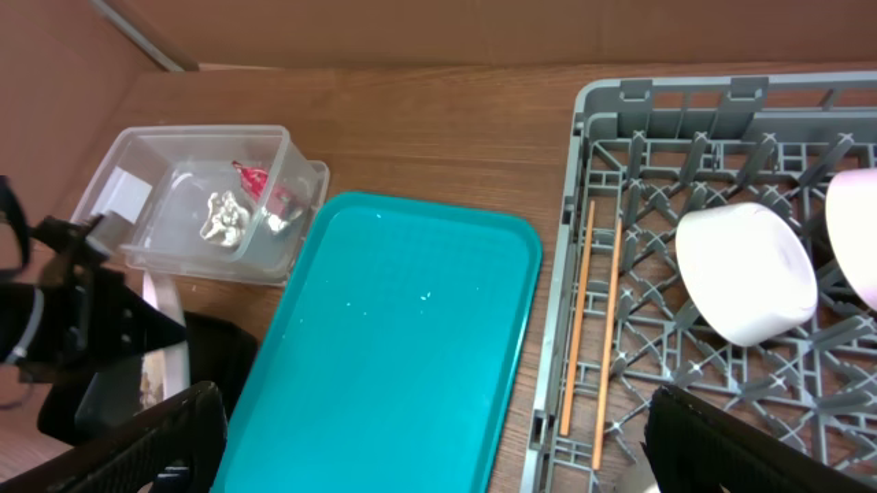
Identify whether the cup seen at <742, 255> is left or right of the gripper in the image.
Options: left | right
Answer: right
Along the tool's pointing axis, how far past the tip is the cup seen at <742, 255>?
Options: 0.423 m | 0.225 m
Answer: 0.225 m
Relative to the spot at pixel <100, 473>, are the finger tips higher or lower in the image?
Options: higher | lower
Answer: higher
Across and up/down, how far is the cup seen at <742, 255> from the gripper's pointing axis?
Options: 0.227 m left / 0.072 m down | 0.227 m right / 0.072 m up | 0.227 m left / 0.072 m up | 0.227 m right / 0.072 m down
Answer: 0.227 m right / 0.072 m down
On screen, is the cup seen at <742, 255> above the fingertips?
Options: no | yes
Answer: yes
